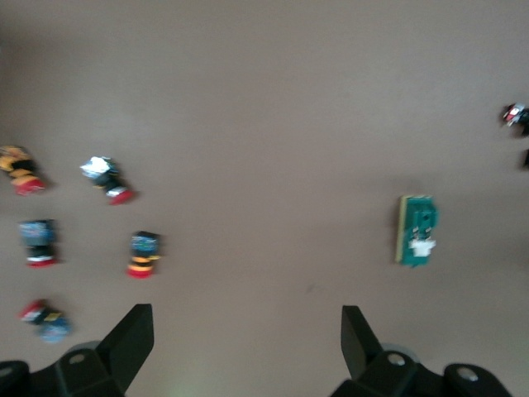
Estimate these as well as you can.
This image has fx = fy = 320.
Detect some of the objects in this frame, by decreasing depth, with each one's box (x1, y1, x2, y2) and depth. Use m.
- small colorful toy figure: [19, 299, 71, 343]; 0.546 m
- small colorful toy figure: [396, 195, 438, 267]; 0.528 m
- small colorful toy figure: [127, 231, 160, 278]; 0.525 m
- small colorful toy figure: [20, 219, 56, 267]; 0.518 m
- small colorful toy figure: [80, 156, 134, 205]; 0.506 m
- small colorful toy figure: [0, 146, 45, 196]; 0.496 m

